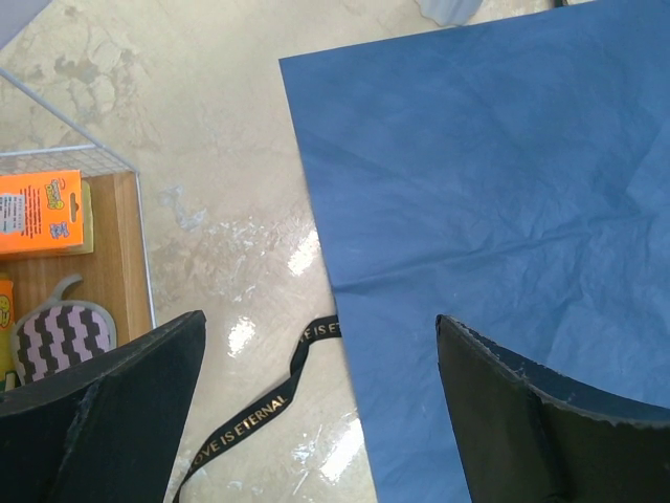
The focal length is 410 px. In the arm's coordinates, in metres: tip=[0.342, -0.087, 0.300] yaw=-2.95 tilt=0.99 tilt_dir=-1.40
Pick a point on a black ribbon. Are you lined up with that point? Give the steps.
Black ribbon: pixel (249, 419)
Spot straight below the gripper: (321, 318)
Offset right in the picture ≈ -0.073 m
Offset up in the picture ≈ -0.101 m
Picture right, in the arm's axes = (cos(yaw), sin(yaw)) = (cos(-2.95), sin(-2.95)) = (-0.982, -0.190)
Picture up, in the arm's axes = (-sin(yaw), cos(yaw)) = (0.190, -0.982)
Move = offset right * picture right + offset up * picture up = -0.073 * (-0.982, -0.190) + (-0.101) * (0.190, -0.982) = (0.052, 0.113) m
New position = tip + move = (0.342, -0.087) + (0.052, 0.113) = (0.394, 0.026) m
Length of the move = sqrt(0.052^2 + 0.113^2) = 0.124 m
Lined up (within 0.02 m)? 0.124 >= 0.02, so no
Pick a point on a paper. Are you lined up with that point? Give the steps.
Paper: pixel (487, 161)
Spot straight below the gripper: (321, 318)
Offset right in the picture ≈ 0.189 m
Offset up in the picture ≈ 0.176 m
Picture right, in the arm's axes = (cos(yaw), sin(yaw)) = (cos(-2.95), sin(-2.95)) = (-0.982, -0.190)
Picture up, in the arm's axes = (-sin(yaw), cos(yaw)) = (0.190, -0.982)
Move = offset right * picture right + offset up * picture up = 0.189 * (-0.982, -0.190) + 0.176 * (0.190, -0.982) = (-0.152, -0.209) m
New position = tip + move = (0.342, -0.087) + (-0.152, -0.209) = (0.190, -0.296) m
Length of the move = sqrt((-0.152)^2 + (-0.209)^2) = 0.258 m
Lined up (within 0.02 m)? 0.258 >= 0.02, so no
